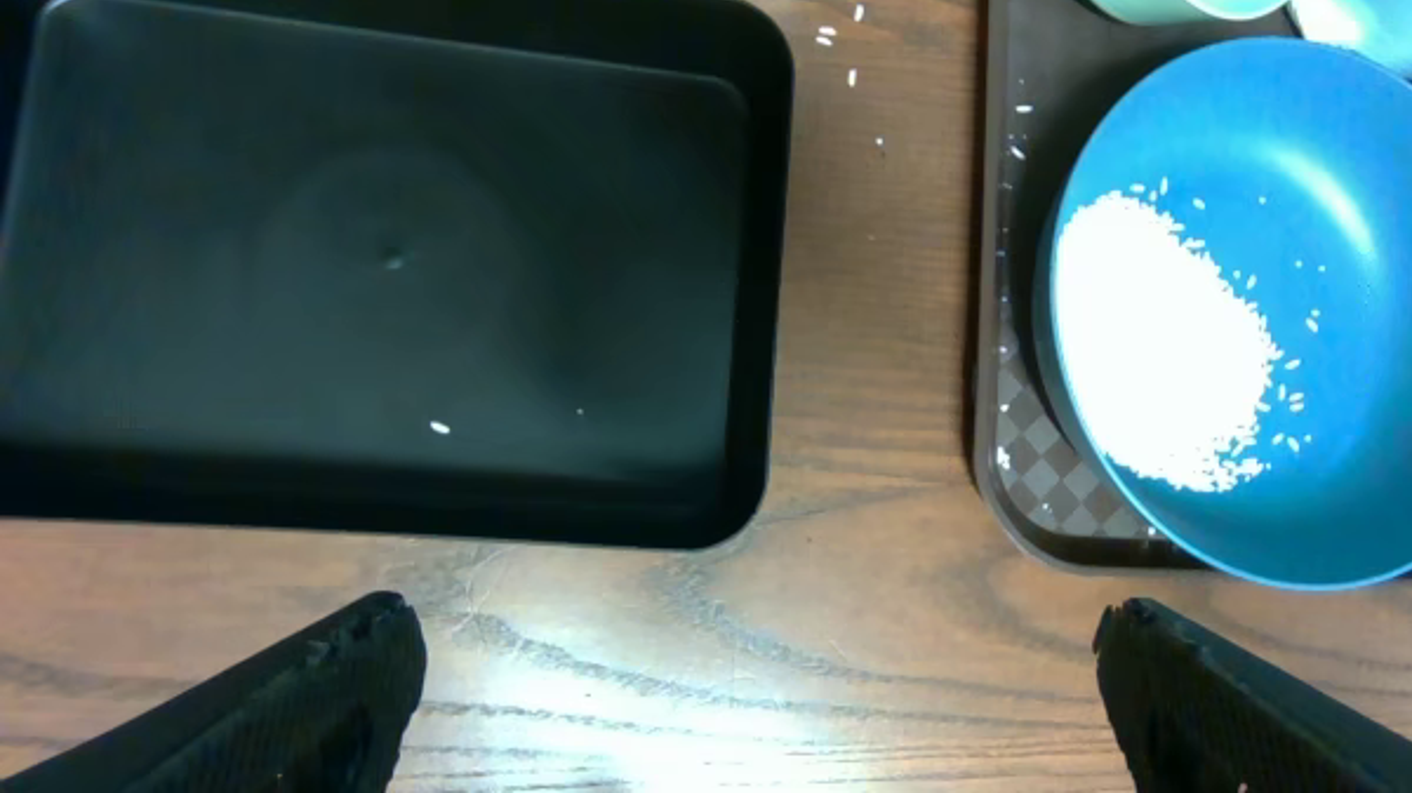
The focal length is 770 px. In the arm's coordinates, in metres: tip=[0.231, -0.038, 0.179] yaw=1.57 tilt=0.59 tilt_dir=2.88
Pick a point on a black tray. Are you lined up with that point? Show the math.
Black tray: at (394, 170)
Where the gripper would land: (670, 524)
Gap right in the image ≈ -0.099 m
Gap up in the image ≈ 0.123 m
Image right, in the arm's axes = (cos(yaw), sin(yaw)) = (cos(1.57), sin(1.57)) = (0.001, 1.000)
Image up, in the arm's axes = (-sin(yaw), cos(yaw)) = (-1.000, 0.001)
Move = gap right · image right + gap up · image up = -0.099 · (0.001, 1.000) + 0.123 · (-1.000, 0.001) = (-0.123, -0.099) m
Target = tip + move = (0.231, -0.038) + (-0.123, -0.099) = (0.108, -0.137) m
Length of the move = √((-0.123)² + (-0.099)²) = 0.158 m
Lined up (within 0.02 m)? 0.158 ≥ 0.02, so no
